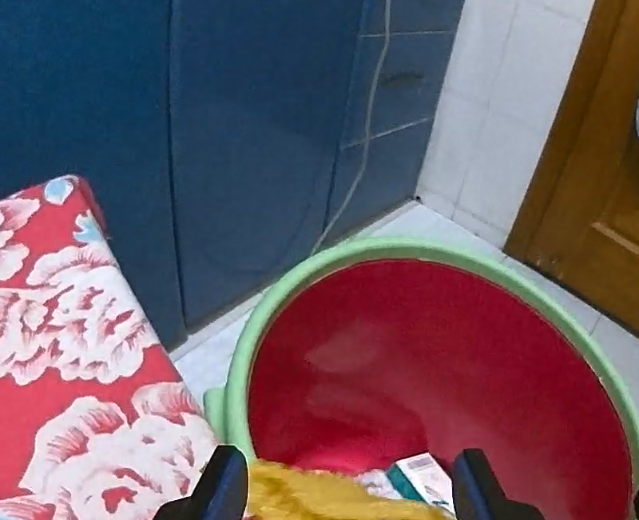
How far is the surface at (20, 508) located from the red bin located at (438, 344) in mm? 298 mm
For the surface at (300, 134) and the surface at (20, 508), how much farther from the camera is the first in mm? 710 mm
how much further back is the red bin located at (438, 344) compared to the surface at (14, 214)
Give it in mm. 56 mm
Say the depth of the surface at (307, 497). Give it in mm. 164 mm
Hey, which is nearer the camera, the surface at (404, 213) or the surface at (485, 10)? the surface at (485, 10)
